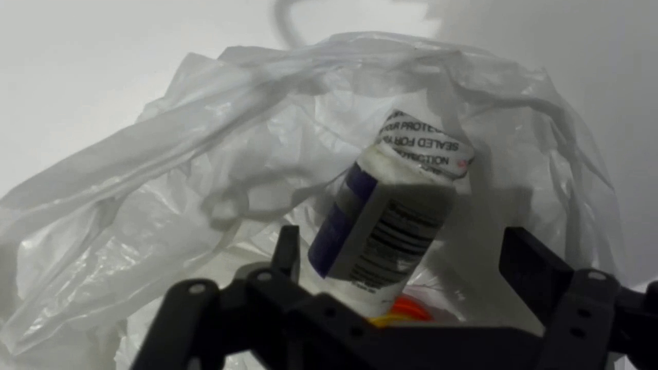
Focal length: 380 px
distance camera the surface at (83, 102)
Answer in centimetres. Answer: Roughly 19 centimetres.
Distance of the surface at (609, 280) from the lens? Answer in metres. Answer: Roughly 0.11 metres.
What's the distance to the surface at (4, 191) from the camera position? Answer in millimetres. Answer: Roughly 205 millimetres.
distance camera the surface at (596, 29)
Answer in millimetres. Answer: Roughly 168 millimetres.
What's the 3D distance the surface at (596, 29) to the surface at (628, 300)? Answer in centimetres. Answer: Roughly 12 centimetres.
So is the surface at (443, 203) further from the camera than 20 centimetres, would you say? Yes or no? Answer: No.
